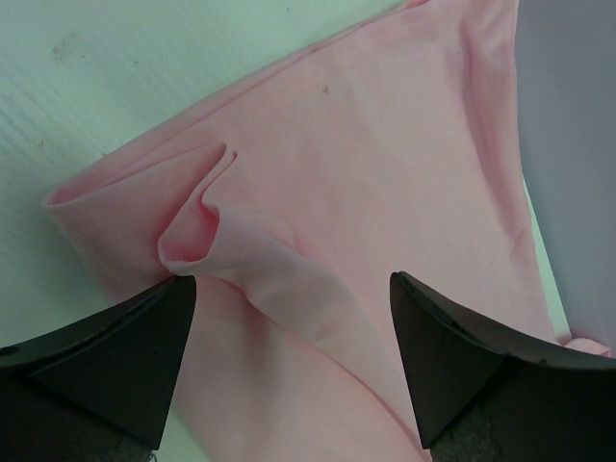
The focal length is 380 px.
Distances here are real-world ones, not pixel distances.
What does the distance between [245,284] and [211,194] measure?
0.144ft

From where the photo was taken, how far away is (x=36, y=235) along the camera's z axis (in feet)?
0.44

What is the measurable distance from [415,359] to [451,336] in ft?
0.11

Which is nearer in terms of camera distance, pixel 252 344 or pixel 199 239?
pixel 199 239

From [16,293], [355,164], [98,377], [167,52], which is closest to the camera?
[98,377]

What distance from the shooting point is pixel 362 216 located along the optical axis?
0.737 feet

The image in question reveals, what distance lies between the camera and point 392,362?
0.806ft

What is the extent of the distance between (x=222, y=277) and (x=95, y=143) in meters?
0.07

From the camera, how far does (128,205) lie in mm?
146

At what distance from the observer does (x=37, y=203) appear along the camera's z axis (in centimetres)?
13.3

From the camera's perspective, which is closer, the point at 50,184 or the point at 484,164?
the point at 50,184

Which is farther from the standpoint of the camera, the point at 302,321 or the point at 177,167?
the point at 302,321

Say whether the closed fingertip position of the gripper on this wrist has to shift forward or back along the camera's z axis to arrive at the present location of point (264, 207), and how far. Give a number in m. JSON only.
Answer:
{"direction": "forward", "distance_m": 0.034}

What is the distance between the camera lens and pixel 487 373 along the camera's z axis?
0.228 ft

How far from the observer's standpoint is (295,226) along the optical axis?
19.7 centimetres

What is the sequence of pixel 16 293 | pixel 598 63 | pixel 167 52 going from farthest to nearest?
1. pixel 598 63
2. pixel 167 52
3. pixel 16 293

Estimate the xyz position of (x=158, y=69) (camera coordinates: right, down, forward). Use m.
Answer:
(-0.060, -0.067, 0.152)

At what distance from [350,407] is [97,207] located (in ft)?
0.60

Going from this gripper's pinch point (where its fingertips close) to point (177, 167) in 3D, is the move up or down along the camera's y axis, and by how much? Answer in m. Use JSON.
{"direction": "up", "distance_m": 0.045}

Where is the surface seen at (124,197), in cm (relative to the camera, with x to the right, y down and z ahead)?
(-7.0, -1.4, 14.5)

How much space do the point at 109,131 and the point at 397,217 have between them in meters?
0.17

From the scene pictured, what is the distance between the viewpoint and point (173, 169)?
0.511 ft

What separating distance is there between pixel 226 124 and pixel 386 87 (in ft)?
0.35

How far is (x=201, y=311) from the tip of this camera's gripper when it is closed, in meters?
0.05

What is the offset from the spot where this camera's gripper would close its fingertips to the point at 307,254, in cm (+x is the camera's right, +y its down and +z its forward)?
(0.6, -0.7, 5.4)

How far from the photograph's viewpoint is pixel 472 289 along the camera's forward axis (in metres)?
0.30

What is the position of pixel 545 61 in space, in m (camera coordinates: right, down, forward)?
(0.170, -0.124, 0.266)
